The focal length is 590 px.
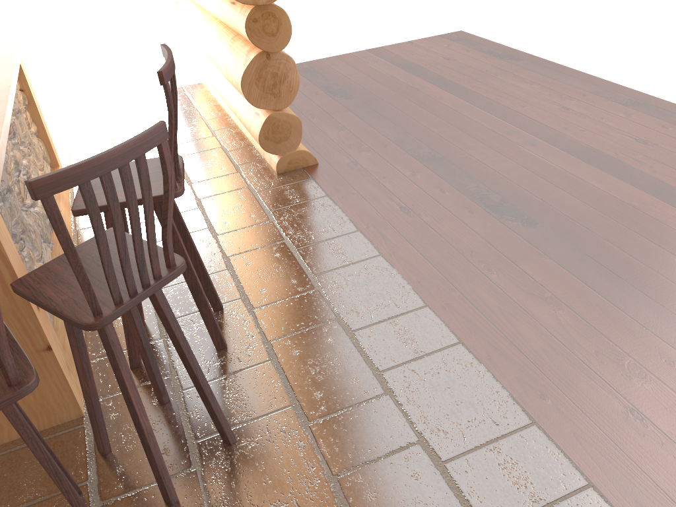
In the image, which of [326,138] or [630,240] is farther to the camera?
[326,138]

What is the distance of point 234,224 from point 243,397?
1491 millimetres

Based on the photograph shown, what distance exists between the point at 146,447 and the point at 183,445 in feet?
1.12

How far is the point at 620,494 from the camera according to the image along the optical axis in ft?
6.55

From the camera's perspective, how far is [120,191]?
2317mm

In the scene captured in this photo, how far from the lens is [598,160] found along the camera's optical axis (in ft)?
13.3

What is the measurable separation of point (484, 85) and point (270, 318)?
12.0 feet

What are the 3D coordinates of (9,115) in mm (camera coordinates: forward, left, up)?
(2027, 1137, 479)

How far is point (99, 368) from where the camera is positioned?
8.97ft

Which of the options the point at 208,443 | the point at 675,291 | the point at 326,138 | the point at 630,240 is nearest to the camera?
the point at 208,443

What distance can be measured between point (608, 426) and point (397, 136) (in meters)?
2.99

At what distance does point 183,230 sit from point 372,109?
9.83 ft

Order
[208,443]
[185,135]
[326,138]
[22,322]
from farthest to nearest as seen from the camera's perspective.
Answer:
[185,135] > [326,138] > [208,443] > [22,322]

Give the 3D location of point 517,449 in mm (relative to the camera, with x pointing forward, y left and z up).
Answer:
(2177, -666, -730)

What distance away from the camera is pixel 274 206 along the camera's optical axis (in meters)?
3.90

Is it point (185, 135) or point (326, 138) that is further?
point (185, 135)

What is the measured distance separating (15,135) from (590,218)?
3.26 metres

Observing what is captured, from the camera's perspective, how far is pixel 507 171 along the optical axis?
4028 mm

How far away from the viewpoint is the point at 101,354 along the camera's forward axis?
281 centimetres

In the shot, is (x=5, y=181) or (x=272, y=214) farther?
(x=272, y=214)

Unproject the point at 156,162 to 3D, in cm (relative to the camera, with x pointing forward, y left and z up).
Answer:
(253, 79, 40)

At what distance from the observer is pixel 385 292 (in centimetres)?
303

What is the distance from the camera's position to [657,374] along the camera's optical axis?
2.42m
